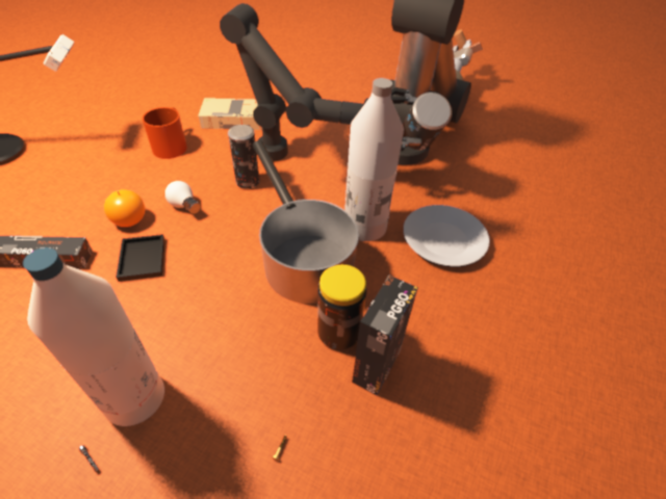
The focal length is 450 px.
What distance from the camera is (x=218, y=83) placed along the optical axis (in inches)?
51.11

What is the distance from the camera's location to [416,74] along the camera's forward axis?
0.938 metres

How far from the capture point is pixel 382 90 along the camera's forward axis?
693 mm

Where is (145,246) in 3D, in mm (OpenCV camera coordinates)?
(-359, -5, 866)

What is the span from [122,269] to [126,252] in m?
0.044

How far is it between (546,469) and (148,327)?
63.7 centimetres

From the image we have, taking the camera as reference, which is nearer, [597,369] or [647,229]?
[597,369]

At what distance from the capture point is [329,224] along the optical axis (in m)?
0.865

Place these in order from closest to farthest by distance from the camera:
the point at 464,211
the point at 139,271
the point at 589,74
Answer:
the point at 139,271, the point at 464,211, the point at 589,74

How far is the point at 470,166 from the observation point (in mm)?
1075

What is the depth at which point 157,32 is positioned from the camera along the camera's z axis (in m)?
1.511

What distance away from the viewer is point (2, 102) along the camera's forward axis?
47.00 inches

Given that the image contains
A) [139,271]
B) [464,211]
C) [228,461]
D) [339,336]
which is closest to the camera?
[228,461]

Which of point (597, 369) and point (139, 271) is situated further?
point (139, 271)

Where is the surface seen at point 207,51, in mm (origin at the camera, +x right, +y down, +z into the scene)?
(-396, -627, 1432)

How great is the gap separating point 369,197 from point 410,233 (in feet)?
0.449

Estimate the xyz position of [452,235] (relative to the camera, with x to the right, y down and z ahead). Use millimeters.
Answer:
(240, -28, 914)

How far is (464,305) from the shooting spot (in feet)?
2.636

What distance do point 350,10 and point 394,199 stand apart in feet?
3.470

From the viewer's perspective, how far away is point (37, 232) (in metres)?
0.886

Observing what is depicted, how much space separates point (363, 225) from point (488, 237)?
0.817 ft

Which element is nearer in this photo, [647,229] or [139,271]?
[139,271]

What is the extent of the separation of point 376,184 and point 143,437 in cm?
53.2
